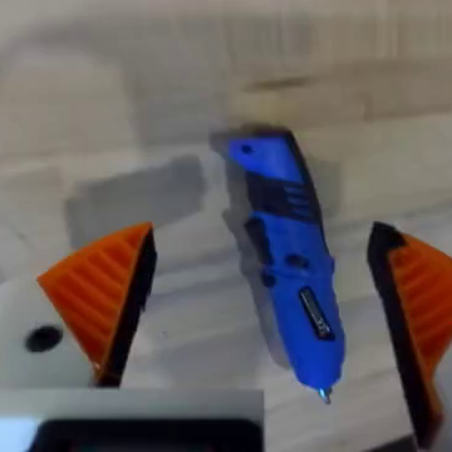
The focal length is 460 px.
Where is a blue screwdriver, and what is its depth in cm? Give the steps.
Location: (283, 225)
Endpoints: (262, 273), (329, 256)
Size in pixels = √((329 - 262)² + (273 - 256)²) = 69 px
True size ≈ 4.7 cm
Depth = focal length · true size / size in pixels = 460 · 4.7 / 69 = 31.3 cm
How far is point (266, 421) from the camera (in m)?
0.382
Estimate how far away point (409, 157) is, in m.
0.368
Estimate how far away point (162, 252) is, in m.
0.310
